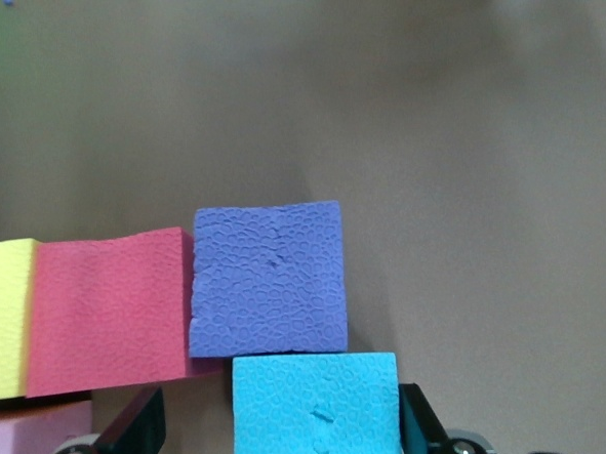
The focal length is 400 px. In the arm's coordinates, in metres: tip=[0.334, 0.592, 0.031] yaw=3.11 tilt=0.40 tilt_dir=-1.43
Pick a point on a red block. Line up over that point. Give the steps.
Red block: at (113, 312)
Where the gripper would land: (282, 391)
Gap right in the picture ≈ -0.059 m
Gap up in the picture ≈ 0.030 m
Picture right, in the arm's axes = (cos(yaw), sin(yaw)) = (cos(3.11), sin(3.11)) = (-1.000, 0.032)
Picture up, in the arm's axes = (-sin(yaw), cos(yaw)) = (-0.032, -1.000)
Move = gap right × picture right + gap up × picture up = -0.059 × (-1.000, 0.032) + 0.030 × (-0.032, -1.000) = (0.058, -0.032) m
Target = tip + move = (0.334, 0.592) + (0.058, -0.032) = (0.392, 0.560) m
Distance to move = √(0.058² + (-0.032)²) = 0.066 m
Lined up before the move (within 0.02 m)? 0.066 ≥ 0.02, so no
